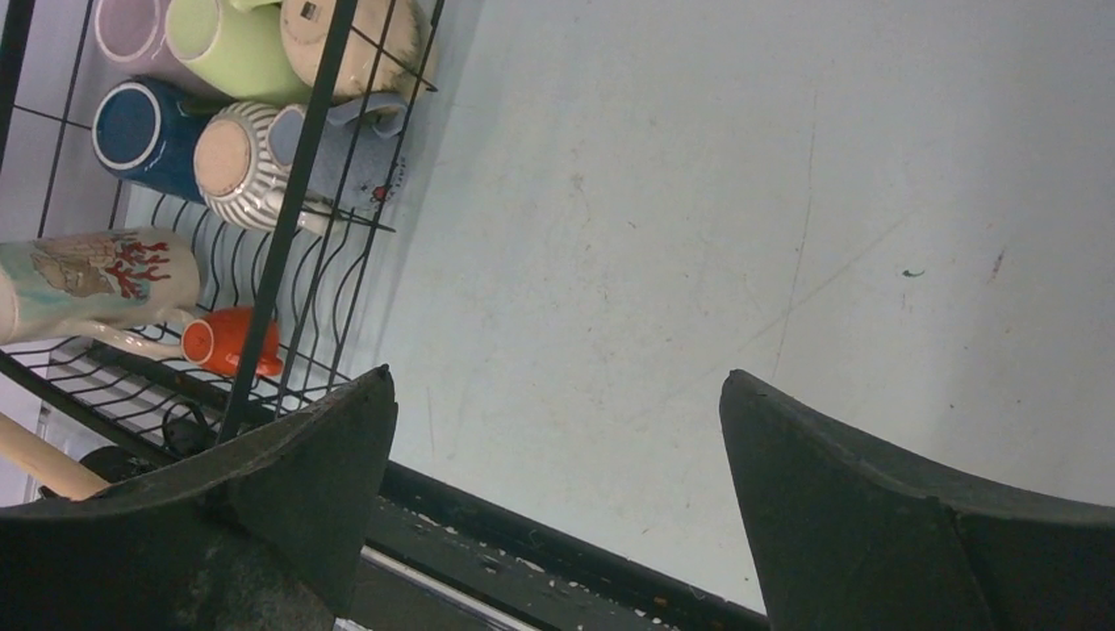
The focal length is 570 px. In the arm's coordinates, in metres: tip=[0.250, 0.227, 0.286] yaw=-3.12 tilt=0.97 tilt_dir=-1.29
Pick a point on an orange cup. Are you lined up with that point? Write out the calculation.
Orange cup: at (214, 335)
Where the gripper would land if it went straight down: (694, 348)
Error right in the picture ≈ -0.377 m
Error up in the picture ≈ 0.010 m
Picture right, in the arm's axes = (cos(yaw), sin(yaw)) = (cos(-3.12), sin(-3.12)) = (-1.000, -0.022)
Picture up, in the arm's axes = (-sin(yaw), cos(yaw)) = (0.022, -1.000)
Move = error right * picture right + error up * picture up = -0.377 * (-1.000, -0.022) + 0.010 * (0.022, -1.000) = (0.377, -0.002) m
New position = tip + move = (0.250, 0.227) + (0.377, -0.002) = (0.627, 0.225) m
Distance to move = sqrt(0.377^2 + (-0.002)^2) = 0.377 m
Lined up (within 0.02 m)? 0.377 >= 0.02, so no
